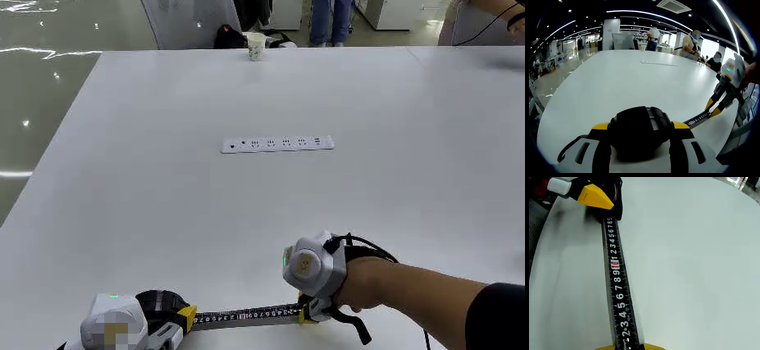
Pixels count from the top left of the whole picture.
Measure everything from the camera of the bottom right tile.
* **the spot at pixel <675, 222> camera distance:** 20.0 centimetres.
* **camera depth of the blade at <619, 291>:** 12.3 centimetres.
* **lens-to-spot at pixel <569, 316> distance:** 11.7 centimetres.
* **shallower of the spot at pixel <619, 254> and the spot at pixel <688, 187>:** The spot at pixel <619, 254>.
